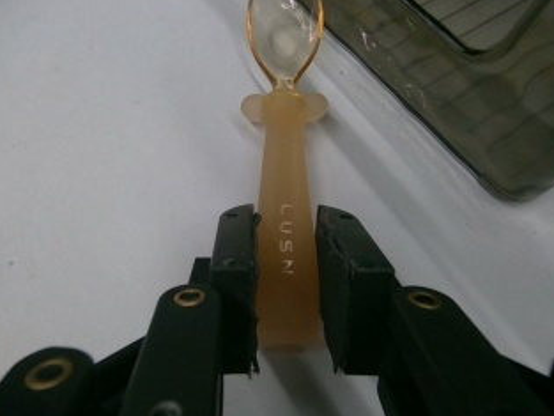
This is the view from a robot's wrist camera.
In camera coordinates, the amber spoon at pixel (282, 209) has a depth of 0.087 m.
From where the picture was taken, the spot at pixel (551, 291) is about 0.114 m away.
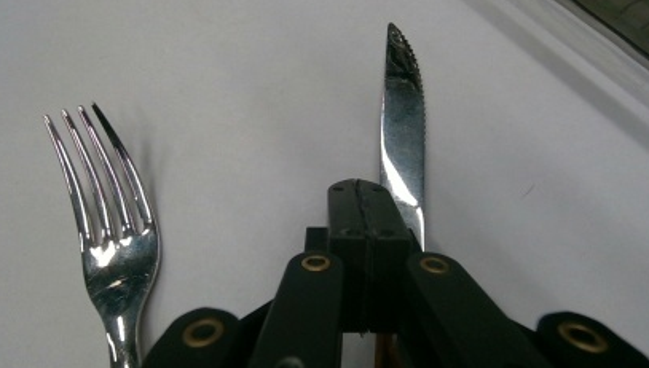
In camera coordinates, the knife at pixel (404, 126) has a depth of 0.124 m.
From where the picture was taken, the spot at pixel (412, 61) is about 0.133 m away.
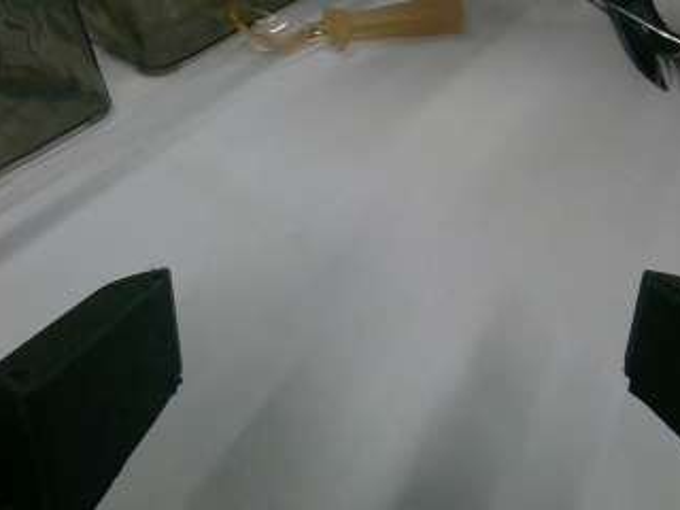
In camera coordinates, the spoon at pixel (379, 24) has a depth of 0.238 m.
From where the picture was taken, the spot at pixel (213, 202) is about 0.168 m away.
